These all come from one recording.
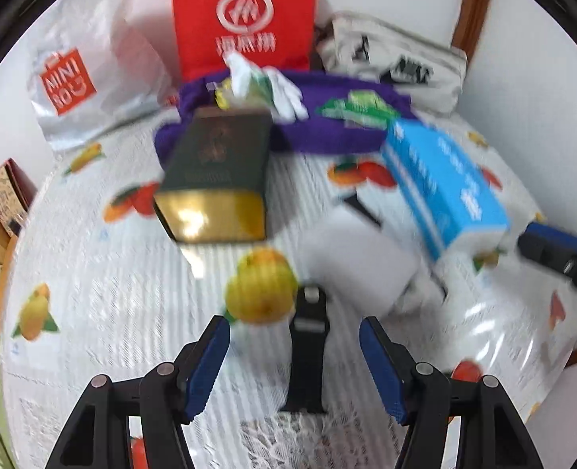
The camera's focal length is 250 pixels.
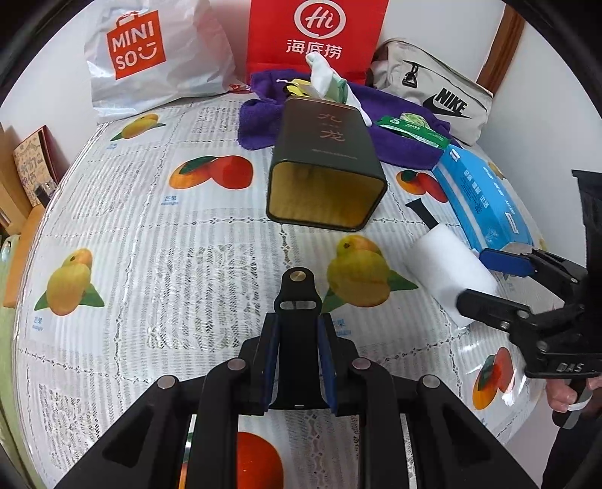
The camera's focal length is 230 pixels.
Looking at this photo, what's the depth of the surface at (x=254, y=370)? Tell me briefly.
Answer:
The scene depth at the surface at (x=254, y=370) is 7.6 cm.
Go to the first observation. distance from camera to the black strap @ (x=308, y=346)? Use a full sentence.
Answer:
The estimated depth of the black strap @ (x=308, y=346) from the camera is 15.1 cm.
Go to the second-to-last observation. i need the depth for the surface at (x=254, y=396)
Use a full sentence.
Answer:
In camera coordinates, the surface at (x=254, y=396) has a depth of 13.0 cm.
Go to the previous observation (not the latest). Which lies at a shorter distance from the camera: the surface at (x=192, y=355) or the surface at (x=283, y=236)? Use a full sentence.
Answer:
Between the surface at (x=192, y=355) and the surface at (x=283, y=236), the one that comes first in depth is the surface at (x=192, y=355).
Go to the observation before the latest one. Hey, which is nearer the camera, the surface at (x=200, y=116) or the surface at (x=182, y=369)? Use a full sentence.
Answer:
Comparing the surface at (x=200, y=116) with the surface at (x=182, y=369), the nearer to the camera is the surface at (x=182, y=369).
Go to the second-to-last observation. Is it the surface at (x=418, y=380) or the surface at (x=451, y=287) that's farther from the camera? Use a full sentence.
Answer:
As for the surface at (x=418, y=380) and the surface at (x=451, y=287), the farther away is the surface at (x=451, y=287).
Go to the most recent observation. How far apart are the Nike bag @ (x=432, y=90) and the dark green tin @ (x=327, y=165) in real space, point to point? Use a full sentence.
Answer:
A straight line from the Nike bag @ (x=432, y=90) to the dark green tin @ (x=327, y=165) would be 43.8 cm long.
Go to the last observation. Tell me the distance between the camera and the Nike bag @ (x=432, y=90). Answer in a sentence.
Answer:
The distance between the camera and the Nike bag @ (x=432, y=90) comes out to 31.8 cm.
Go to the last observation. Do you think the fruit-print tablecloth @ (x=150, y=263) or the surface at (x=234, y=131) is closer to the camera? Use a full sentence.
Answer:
Comparing how far the fruit-print tablecloth @ (x=150, y=263) and the surface at (x=234, y=131) are from the camera, the nearer is the fruit-print tablecloth @ (x=150, y=263).
